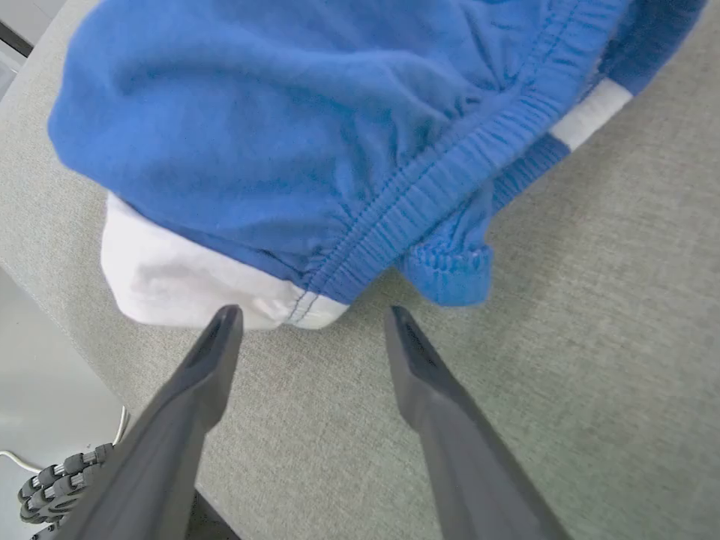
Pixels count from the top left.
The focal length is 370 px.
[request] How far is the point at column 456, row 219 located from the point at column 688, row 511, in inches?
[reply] 4.2 in or so.
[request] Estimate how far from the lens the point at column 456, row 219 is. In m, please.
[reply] The camera is 0.105 m from the point at column 456, row 219.
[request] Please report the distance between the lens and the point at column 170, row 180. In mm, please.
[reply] That's 99 mm.
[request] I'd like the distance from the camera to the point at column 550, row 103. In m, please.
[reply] Looks like 0.099 m.
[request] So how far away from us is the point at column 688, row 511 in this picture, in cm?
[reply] It's about 11.0 cm away.
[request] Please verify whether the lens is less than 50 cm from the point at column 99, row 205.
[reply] yep
